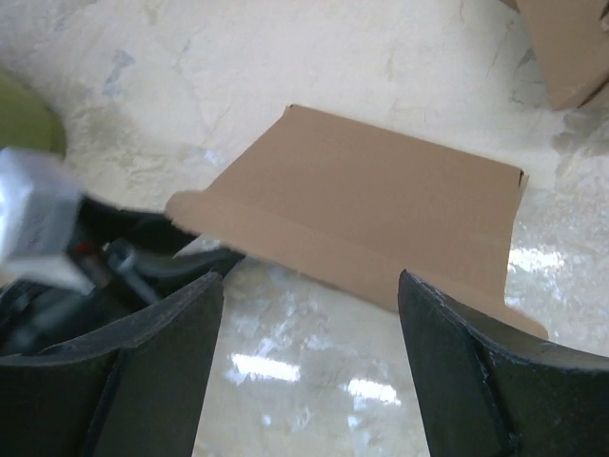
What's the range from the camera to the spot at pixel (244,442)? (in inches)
~13.1 in
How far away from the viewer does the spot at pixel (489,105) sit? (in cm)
~31.7 cm
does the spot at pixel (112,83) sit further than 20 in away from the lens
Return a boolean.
False
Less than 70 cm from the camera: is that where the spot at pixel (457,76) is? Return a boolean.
True
